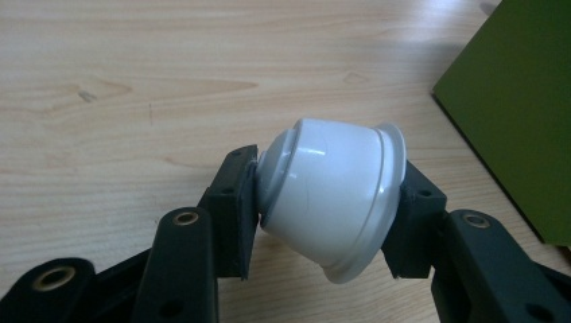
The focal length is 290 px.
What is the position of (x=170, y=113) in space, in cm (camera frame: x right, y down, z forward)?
(-6.2, -2.6, 15.7)

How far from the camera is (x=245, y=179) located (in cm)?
8.4

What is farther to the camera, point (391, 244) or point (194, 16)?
point (194, 16)

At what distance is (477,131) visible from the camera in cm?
18.4

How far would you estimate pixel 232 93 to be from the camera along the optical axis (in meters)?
0.17

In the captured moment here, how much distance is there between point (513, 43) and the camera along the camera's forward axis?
0.524 ft

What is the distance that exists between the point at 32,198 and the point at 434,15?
349 millimetres

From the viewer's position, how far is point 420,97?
21.0cm

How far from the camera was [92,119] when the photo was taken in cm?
14.5

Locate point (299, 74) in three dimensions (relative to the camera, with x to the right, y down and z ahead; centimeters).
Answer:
(0.9, -5.9, 19.7)

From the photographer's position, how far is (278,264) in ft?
0.41

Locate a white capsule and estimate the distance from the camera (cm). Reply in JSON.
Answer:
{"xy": [333, 195], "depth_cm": 7.4}

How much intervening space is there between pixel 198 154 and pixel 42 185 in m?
0.07

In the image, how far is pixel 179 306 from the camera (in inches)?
1.91

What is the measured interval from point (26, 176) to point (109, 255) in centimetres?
5.2

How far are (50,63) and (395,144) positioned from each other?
184 mm

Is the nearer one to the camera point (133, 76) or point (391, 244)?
point (391, 244)

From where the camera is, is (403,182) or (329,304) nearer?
(403,182)
